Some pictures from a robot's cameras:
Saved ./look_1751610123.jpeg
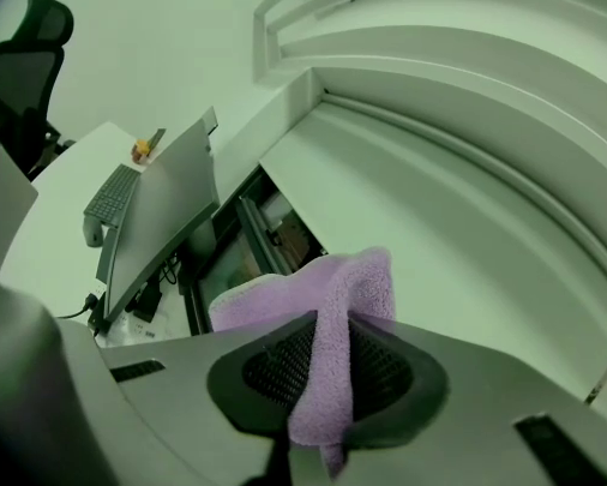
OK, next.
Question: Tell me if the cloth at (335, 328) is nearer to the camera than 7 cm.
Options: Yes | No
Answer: No

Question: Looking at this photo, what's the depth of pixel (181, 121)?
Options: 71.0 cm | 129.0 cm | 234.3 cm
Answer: 129.0 cm

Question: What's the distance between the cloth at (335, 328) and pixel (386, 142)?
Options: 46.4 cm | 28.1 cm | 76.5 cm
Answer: 76.5 cm

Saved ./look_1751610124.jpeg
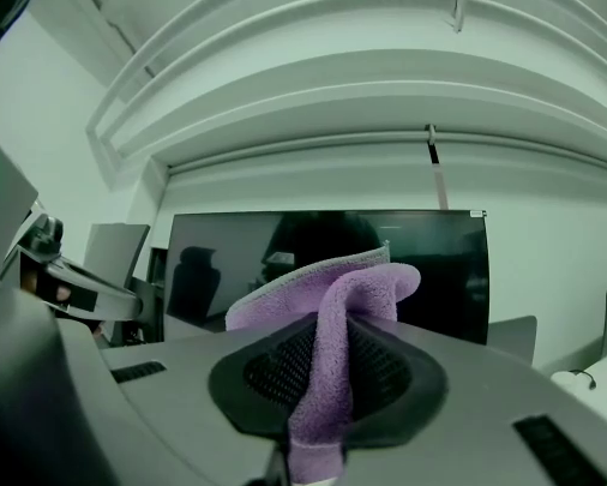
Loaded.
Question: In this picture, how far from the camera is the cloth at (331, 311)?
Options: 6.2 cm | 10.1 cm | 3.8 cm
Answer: 10.1 cm

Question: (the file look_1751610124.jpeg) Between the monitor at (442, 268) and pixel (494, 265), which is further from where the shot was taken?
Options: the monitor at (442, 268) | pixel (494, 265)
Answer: pixel (494, 265)

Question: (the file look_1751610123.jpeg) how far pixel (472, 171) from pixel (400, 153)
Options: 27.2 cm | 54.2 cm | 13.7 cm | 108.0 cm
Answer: 27.2 cm

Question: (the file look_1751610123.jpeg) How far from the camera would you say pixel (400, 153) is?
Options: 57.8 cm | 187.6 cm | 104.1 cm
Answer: 57.8 cm

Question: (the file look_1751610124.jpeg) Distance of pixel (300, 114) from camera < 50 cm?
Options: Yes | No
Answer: No

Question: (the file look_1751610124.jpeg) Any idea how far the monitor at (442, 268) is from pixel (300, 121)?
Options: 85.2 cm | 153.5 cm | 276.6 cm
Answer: 85.2 cm

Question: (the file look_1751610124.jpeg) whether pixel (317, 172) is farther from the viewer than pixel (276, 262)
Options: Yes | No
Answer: Yes

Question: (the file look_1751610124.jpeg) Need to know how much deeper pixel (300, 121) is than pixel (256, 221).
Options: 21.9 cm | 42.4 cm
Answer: 42.4 cm

